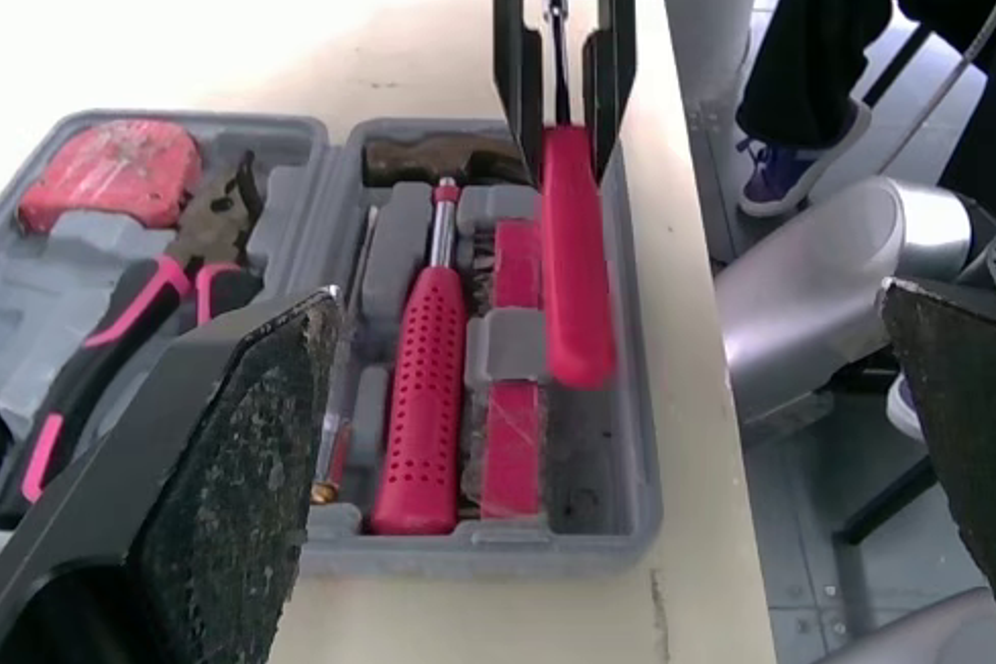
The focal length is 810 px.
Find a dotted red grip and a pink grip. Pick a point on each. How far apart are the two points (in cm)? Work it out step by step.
Dotted red grip: at (418, 491), depth ~ 22.0 cm
Pink grip: at (575, 280), depth ~ 23.1 cm
Offset in the image plane ~ 7.2 cm
Depth offset = 23.1 - 22.0 = 1.1 cm
Straight-line distance = sqrt(offset in the image plane**2 + depth offset**2) = sqrt(7.2**2 + 1.1**2) = 7.3 cm
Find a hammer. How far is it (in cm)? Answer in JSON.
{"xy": [471, 157], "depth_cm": 33.1}
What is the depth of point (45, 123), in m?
0.372
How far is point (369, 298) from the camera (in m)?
0.277
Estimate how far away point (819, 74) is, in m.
1.103
